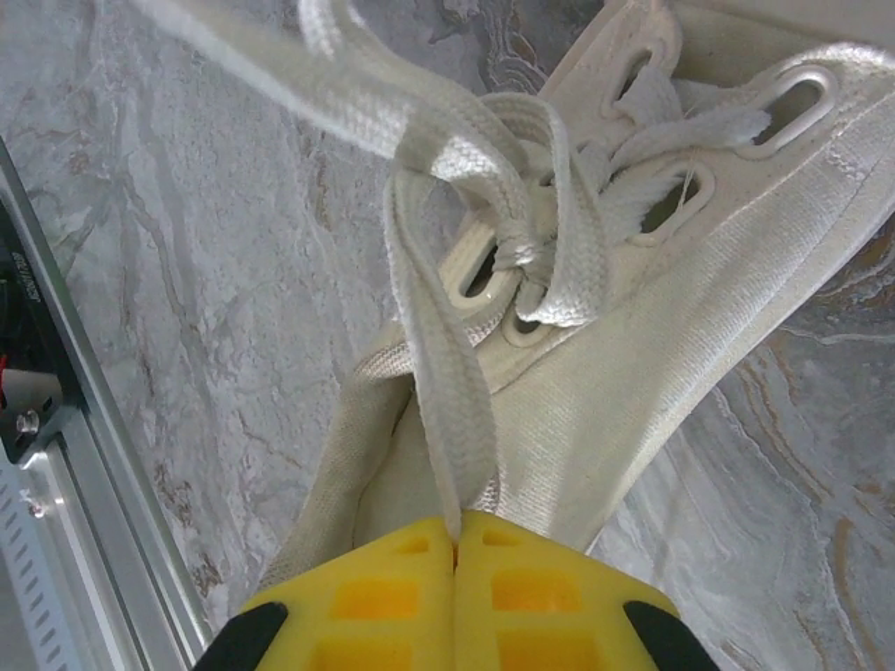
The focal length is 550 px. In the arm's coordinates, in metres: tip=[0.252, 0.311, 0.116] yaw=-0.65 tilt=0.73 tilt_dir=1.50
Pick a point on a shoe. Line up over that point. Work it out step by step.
Shoe: at (666, 201)
Going straight down, the gripper lands at: (505, 519)
Offset right in the picture ~ 0.036 m
Offset up in the picture ~ 0.068 m
Picture right, in the arm's axes = (cos(yaw), sin(yaw)) = (cos(-0.65), sin(-0.65)) = (0.796, -0.605)
Picture up, in the arm's axes = (-sin(yaw), cos(yaw)) = (0.605, 0.796)
Move = offset right * picture right + offset up * picture up = 0.036 * (0.796, -0.605) + 0.068 * (0.605, 0.796) = (0.070, 0.032) m
New position = tip + move = (0.252, 0.311) + (0.070, 0.032) = (0.322, 0.343) m
Length of the move = sqrt(0.070**2 + 0.032**2) = 0.077 m
Lined up before moving (within 0.02 m)? 0.077 >= 0.02, so no
